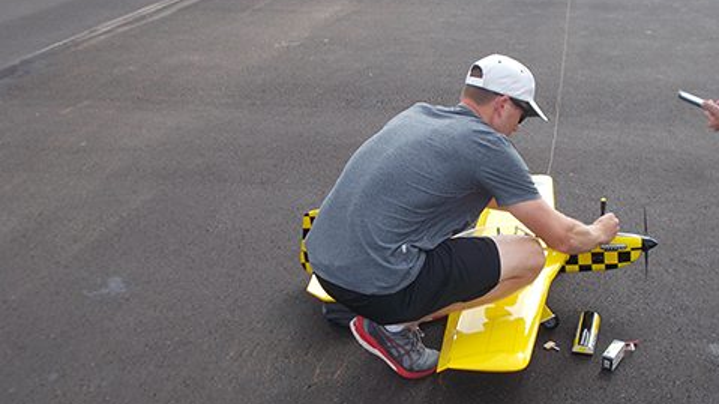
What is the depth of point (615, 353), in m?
3.115
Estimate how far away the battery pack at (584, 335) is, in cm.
328.8
